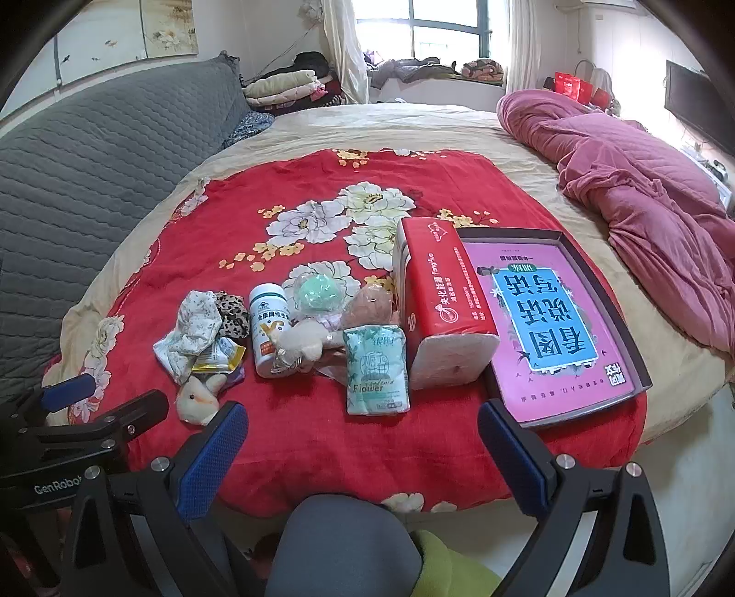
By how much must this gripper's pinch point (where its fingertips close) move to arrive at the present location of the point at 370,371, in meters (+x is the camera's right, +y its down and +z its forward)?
(0.004, 0.006, 0.106)

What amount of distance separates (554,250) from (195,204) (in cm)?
83.7

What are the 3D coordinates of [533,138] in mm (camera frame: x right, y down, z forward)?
(616, -667, 733)

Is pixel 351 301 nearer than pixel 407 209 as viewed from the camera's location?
Yes

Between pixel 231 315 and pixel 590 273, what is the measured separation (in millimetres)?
501

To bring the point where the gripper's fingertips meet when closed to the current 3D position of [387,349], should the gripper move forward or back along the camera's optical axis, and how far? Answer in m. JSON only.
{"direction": "forward", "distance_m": 0.109}

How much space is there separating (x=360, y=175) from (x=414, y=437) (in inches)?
22.63

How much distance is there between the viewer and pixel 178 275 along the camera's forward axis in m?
0.423

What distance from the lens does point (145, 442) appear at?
0.237 meters

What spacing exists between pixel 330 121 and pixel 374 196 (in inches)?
38.13

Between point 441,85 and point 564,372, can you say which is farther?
point 441,85

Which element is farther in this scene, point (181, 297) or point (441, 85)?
point (441, 85)

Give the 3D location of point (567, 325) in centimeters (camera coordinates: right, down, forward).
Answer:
(26.7, 0.6, 30.2)

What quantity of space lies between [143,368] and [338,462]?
11.80 inches

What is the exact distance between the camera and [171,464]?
6.4cm

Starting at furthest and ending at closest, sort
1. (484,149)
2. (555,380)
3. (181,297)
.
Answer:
(484,149) → (181,297) → (555,380)

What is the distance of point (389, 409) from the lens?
0.230 metres

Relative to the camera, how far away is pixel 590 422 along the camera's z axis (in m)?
0.223

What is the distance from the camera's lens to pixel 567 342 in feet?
0.944

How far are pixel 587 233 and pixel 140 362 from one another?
85.0cm

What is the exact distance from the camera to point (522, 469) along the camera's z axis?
7.1 cm

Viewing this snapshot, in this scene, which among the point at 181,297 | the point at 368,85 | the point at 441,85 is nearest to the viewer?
the point at 181,297

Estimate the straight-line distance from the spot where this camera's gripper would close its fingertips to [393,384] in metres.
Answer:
0.107

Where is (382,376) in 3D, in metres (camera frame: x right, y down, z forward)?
(0.015, 0.047, 0.234)

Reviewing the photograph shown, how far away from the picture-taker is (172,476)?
6.0 centimetres

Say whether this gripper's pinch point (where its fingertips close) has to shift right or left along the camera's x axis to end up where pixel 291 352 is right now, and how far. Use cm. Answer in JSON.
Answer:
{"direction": "left", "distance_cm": 6.6}

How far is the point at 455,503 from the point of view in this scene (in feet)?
0.751
